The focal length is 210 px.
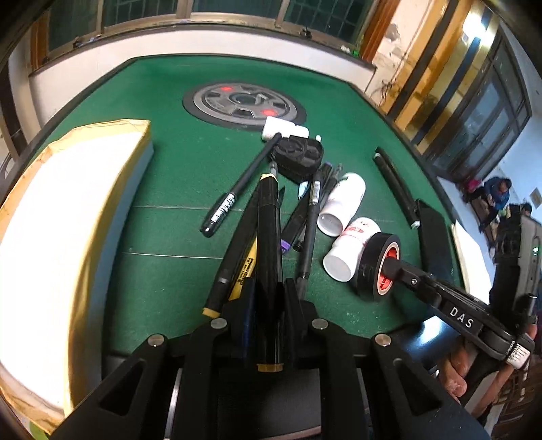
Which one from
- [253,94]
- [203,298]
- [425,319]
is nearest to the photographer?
[203,298]

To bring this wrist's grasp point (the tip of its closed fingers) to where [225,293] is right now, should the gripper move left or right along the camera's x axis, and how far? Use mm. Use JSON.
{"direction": "left", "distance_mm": 30}

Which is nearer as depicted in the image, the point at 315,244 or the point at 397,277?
the point at 397,277

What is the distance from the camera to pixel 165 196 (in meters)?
0.181

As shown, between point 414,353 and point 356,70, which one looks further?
point 356,70

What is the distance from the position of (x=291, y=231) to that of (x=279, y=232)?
1.35 inches

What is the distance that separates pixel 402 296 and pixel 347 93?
63.4cm

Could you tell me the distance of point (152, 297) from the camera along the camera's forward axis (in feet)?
0.432

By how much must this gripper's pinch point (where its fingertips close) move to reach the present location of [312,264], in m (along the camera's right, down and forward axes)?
(0.039, -0.004, 0.050)

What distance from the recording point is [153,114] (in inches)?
9.93

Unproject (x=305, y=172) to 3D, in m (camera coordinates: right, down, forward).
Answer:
(0.039, -0.061, 0.219)

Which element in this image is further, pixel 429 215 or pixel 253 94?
pixel 253 94

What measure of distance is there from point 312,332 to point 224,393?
9.4 cm

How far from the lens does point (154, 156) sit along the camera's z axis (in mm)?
205

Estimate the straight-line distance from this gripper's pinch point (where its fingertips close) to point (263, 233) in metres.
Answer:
0.034

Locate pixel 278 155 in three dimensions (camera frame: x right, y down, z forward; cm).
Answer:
(1.1, -8.0, 21.7)

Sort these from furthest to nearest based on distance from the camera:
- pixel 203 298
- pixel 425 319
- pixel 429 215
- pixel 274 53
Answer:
pixel 274 53
pixel 429 215
pixel 425 319
pixel 203 298

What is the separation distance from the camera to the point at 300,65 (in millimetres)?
1026

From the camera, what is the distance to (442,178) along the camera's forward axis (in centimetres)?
206.0

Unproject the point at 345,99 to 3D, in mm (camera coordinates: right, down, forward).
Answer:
(218, -370, 485)

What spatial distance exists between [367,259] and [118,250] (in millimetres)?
205

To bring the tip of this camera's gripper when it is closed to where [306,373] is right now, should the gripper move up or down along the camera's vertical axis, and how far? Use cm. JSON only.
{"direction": "down", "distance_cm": 7.1}

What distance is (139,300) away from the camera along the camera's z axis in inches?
4.99

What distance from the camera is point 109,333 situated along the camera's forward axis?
0.105 metres

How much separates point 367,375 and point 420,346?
172mm

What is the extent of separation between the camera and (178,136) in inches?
9.17

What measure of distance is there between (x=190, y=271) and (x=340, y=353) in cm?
12.6
